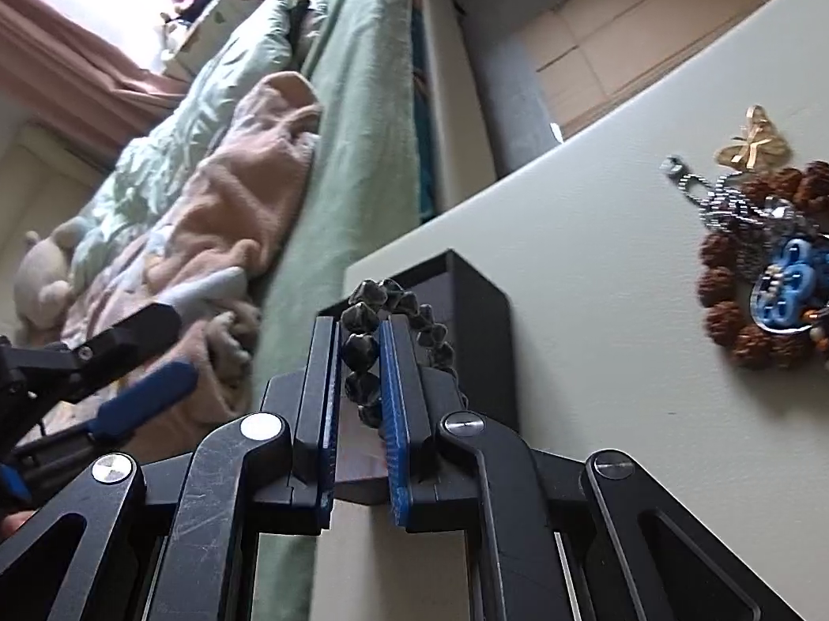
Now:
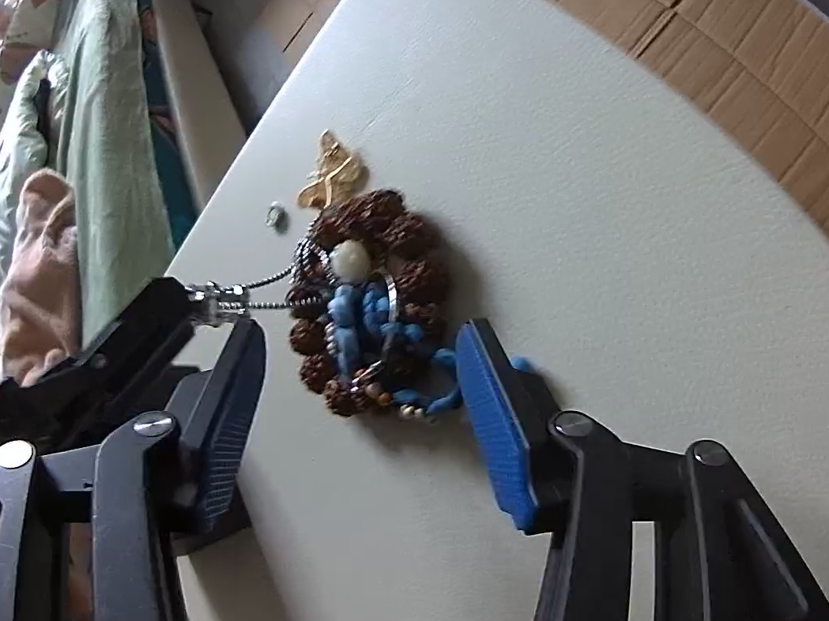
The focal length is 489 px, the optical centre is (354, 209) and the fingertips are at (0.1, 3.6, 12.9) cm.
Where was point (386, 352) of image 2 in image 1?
out of view
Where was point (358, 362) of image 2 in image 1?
[806, 304]
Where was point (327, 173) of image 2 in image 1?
[754, 140]
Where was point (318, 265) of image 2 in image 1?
[747, 216]
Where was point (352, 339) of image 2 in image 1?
[811, 280]
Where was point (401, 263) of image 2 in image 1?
out of view
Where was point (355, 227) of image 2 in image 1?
[791, 191]
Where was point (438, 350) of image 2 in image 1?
out of view
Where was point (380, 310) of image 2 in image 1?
out of view
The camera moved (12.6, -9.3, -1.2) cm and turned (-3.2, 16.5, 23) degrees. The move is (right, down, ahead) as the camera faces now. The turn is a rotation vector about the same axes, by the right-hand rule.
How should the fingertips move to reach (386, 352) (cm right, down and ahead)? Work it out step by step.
Match in image 1: out of view, so can't triangulate
Depth ≈ 16.8 cm
Right of the camera ≈ 1.1 cm
Down from the camera ≈ 5.1 cm
Offset = (right, down, depth) - fingertips = (1.1, 5.1, 16.8) - (0.1, 3.6, 12.9) = (1.0, 1.5, 3.9) cm
If I closed now, would that point be between the fingertips? no
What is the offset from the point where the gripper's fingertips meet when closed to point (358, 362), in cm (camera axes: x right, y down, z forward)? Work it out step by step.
Match in image 1: (806, 304)
Lens distortion: too large to triangulate
Depth ≈ 17.6 cm
Right of the camera ≈ 0.1 cm
Down from the camera ≈ 5.7 cm
Offset = (right, down, depth) - fingertips = (0.1, 5.7, 17.6) - (0.1, 3.6, 12.9) = (0.0, 2.1, 4.7) cm
If I closed now, would that point be between the fingertips? no
